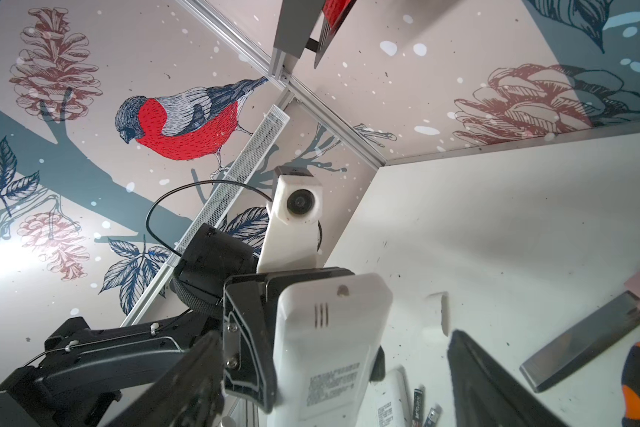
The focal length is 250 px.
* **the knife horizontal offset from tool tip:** Right 21.4 cm
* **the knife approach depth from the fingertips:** 7.7 cm
